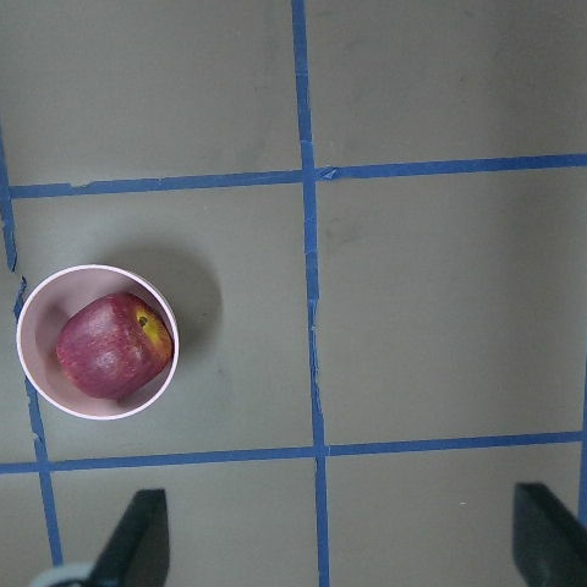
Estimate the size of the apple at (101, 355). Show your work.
Actual size: about 8.2 cm
Edges: (68, 379), (157, 315)
Apparent size = sqrt((157 - 68)^2 + (379 - 315)^2) = 110 px
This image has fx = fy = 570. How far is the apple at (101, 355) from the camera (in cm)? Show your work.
Depth = focal length * actual size / apparent size = 570 * 8.2 / 110 = 42.5 cm
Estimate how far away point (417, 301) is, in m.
0.470
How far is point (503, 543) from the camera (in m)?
0.516
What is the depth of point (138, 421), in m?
0.491
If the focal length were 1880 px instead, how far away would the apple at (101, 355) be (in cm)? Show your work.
Depth = focal length * actual size / apparent size = 1880 * 8.2 / 110 = 140.1 cm
